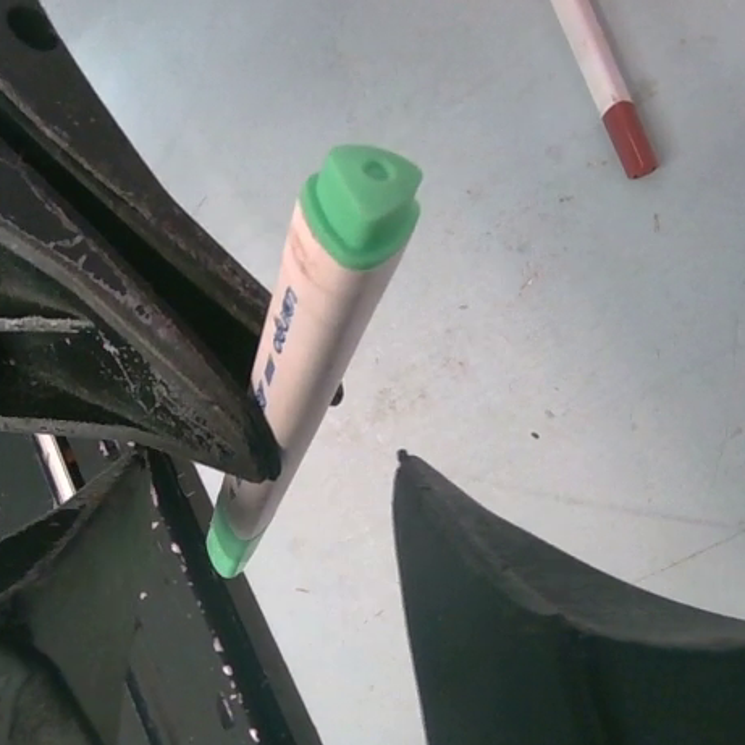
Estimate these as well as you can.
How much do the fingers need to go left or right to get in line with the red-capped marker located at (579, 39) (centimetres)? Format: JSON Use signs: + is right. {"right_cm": 13.0}
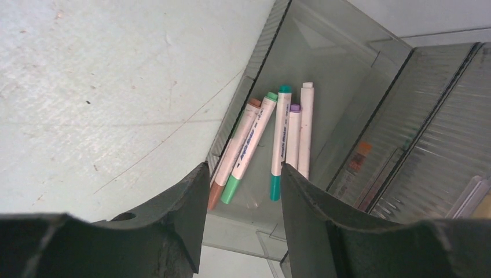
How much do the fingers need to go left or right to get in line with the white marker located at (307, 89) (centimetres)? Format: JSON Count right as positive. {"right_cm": 6.1}
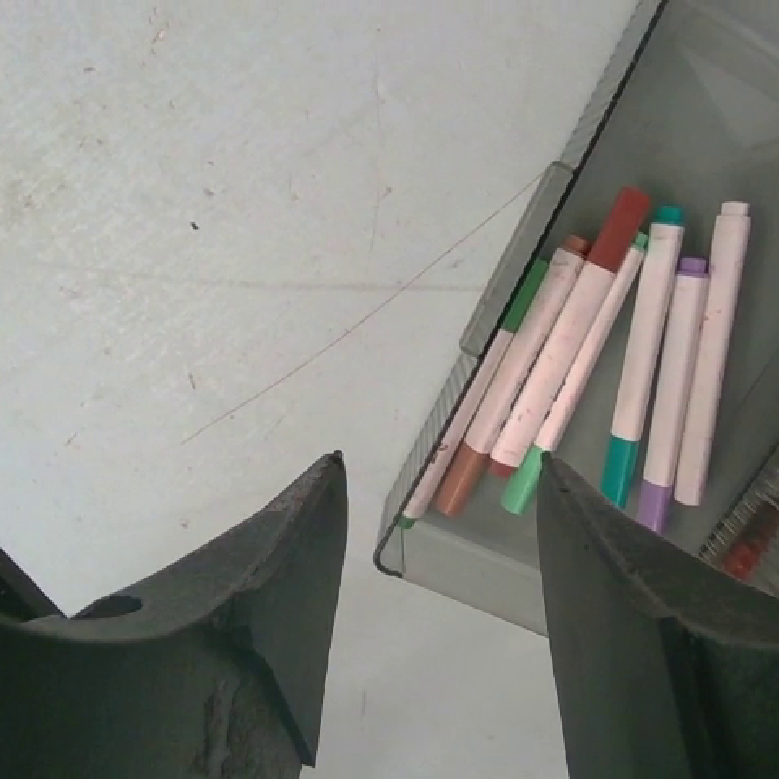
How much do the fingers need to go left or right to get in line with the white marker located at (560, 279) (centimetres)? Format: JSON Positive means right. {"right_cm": 4.5}
